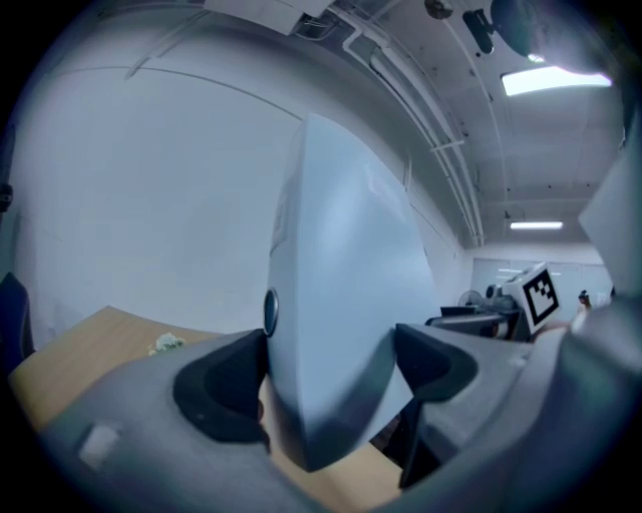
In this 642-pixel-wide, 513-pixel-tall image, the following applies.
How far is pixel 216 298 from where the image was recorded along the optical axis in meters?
0.703

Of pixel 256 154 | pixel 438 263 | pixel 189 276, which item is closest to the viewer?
pixel 189 276

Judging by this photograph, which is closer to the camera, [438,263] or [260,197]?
[260,197]

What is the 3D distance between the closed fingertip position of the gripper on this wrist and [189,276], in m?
0.891

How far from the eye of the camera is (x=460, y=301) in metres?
3.466

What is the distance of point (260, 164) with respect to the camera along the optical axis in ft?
2.681

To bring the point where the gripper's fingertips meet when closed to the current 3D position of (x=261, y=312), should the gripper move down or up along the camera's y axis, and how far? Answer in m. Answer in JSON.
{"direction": "down", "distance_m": 0.299}

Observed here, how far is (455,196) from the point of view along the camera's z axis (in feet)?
7.074

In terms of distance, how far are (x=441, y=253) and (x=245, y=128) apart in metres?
3.329

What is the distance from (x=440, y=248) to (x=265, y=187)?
2.995 m

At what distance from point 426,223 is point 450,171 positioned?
2.904 ft

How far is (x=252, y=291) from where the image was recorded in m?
0.816

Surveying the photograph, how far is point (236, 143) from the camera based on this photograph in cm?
72.1

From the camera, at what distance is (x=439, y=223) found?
240.2 centimetres

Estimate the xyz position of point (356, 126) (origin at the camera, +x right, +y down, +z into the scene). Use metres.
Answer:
(0.309, -1.332, 1.289)

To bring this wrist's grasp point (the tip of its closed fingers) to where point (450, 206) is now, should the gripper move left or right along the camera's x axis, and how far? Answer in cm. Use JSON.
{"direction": "right", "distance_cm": 282.0}

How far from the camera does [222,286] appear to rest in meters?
0.723

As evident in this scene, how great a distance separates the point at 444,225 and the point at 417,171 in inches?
53.03

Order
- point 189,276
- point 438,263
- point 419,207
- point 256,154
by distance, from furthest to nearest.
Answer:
1. point 438,263
2. point 419,207
3. point 256,154
4. point 189,276

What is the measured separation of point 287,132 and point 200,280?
1.108 metres

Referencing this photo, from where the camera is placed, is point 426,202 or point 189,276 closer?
point 189,276

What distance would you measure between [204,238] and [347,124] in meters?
1.577

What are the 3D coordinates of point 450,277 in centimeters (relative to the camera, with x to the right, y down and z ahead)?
(287.8, 53.4, 292.7)

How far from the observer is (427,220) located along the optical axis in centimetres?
210.0

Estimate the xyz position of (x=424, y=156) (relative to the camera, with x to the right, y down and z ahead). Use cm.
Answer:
(170.9, -170.6, 210.4)

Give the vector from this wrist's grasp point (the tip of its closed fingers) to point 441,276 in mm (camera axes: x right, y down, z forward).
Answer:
(2260, 381, 2451)
